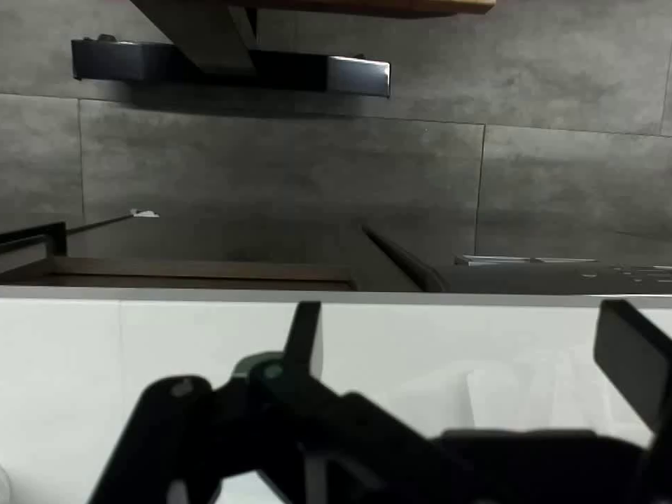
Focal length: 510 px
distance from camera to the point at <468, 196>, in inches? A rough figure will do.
Roughly 52 in

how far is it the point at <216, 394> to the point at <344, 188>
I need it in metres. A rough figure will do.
Roughly 1.22 m

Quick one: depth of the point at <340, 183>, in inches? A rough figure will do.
Roughly 52 in

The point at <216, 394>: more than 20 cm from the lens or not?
No

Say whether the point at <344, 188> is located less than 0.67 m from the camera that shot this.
No

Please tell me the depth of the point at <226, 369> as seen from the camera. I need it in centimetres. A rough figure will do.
Roughly 40 cm

